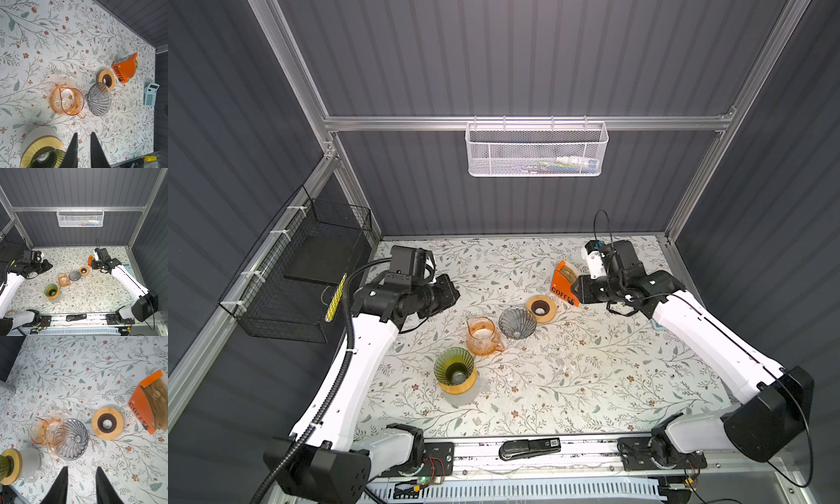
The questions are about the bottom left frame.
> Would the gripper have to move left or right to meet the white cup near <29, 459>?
Hmm, left.
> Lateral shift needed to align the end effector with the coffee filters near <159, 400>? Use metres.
Maybe 0.17 metres right.
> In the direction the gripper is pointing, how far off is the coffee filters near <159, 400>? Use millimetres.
About 134 millimetres.
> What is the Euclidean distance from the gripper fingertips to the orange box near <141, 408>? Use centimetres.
Around 23 centimetres to the orange box near <141, 408>.
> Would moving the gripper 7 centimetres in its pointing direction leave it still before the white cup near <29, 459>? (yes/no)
Yes
